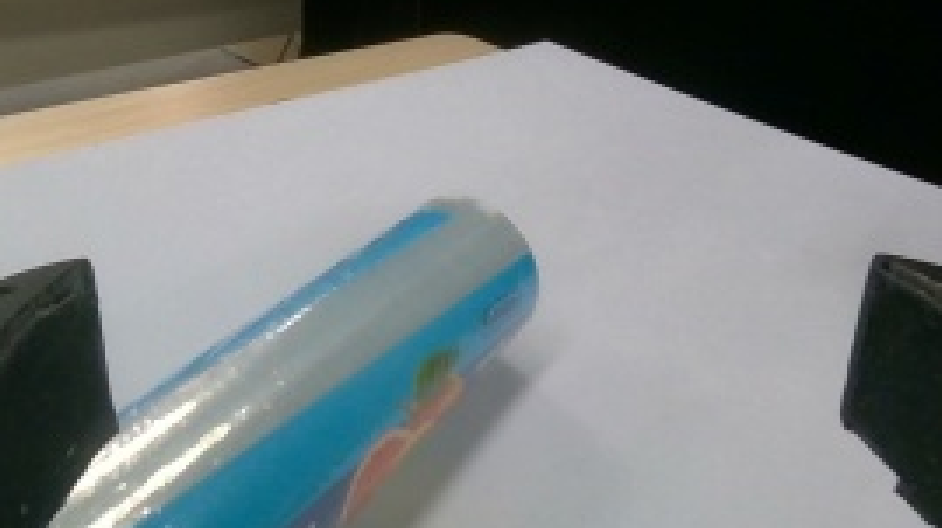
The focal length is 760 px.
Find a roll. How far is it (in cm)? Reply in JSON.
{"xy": [306, 428], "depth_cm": 17.7}
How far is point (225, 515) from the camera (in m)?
0.157
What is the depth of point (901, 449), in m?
0.082
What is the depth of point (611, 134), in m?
0.488
